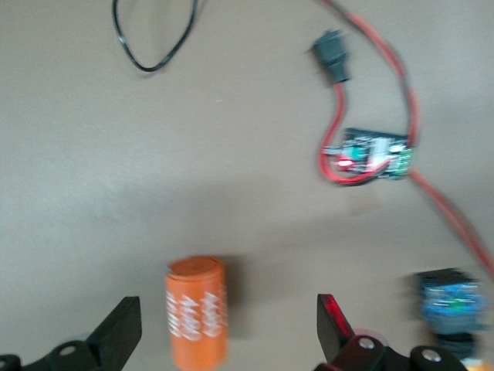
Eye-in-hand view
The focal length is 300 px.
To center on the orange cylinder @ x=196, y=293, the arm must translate left.
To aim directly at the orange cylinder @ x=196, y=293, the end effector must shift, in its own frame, down.
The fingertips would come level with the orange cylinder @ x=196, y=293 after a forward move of 5.9 centimetres.
